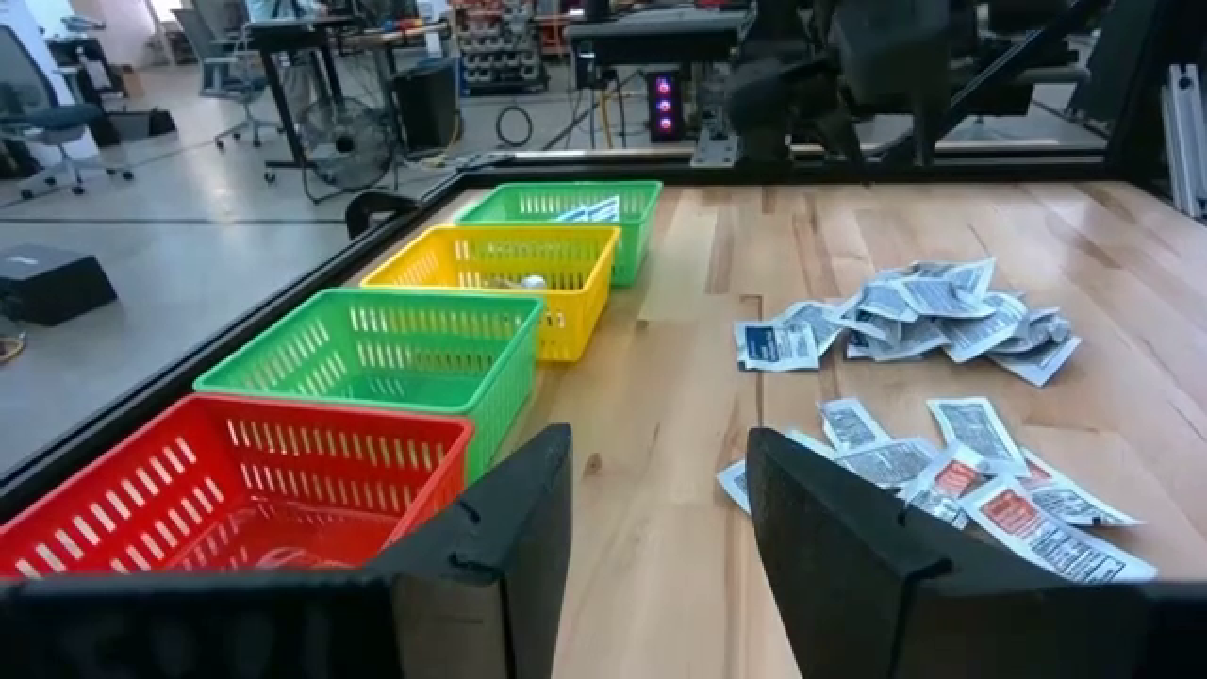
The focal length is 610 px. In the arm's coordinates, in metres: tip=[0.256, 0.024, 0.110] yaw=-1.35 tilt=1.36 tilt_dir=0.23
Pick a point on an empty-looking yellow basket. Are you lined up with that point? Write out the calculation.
Empty-looking yellow basket: pixel (462, 257)
Going straight down, the gripper lands: below the image
Error right in the image ≈ -0.138 m
Error up in the image ≈ 0.369 m
Image right, in the arm's axes = (cos(yaw), sin(yaw)) = (cos(-1.35), sin(-1.35)) = (0.219, -0.976)
Image up, in the arm's axes = (-sin(yaw), cos(yaw)) = (0.976, 0.219)
Move = error right × image right + error up × image up = -0.138 × (0.219, -0.976) + 0.369 × (0.976, 0.219) = (0.330, 0.215) m
Target = tip + move = (0.256, 0.024) + (0.330, 0.215) = (0.586, 0.239) m
Distance to move = √(0.330² + 0.215²) = 0.394 m
Lined up (within 0.02 m)? 0.394 ≥ 0.02, so no
